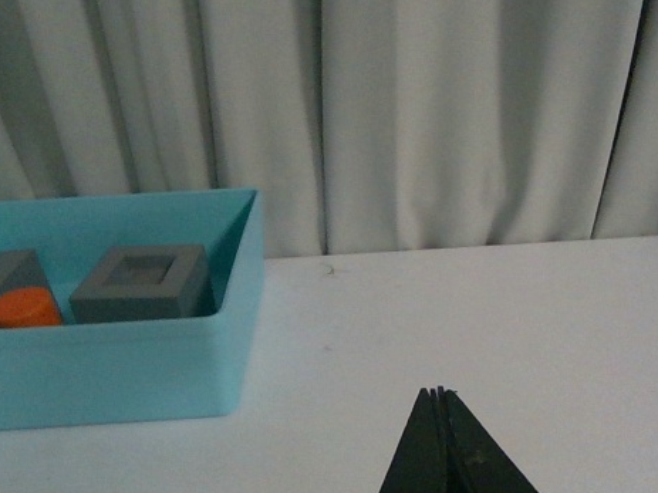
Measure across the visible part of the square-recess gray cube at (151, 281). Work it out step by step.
Actual size ≈ 11.1 cm
Endpoints: (79, 285), (209, 278)
Apparent size = √((209 − 79)² + (285 − 278)²) = 130 px
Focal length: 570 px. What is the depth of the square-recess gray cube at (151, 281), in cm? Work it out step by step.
Depth = focal length × actual size / apparent size = 570 × 11.1 / 130 = 48.7 cm
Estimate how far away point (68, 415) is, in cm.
44.5
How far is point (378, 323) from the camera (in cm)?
56.4
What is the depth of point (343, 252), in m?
0.689
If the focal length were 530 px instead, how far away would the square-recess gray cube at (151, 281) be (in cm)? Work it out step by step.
Depth = focal length × actual size / apparent size = 530 × 11.1 / 130 = 45.3 cm
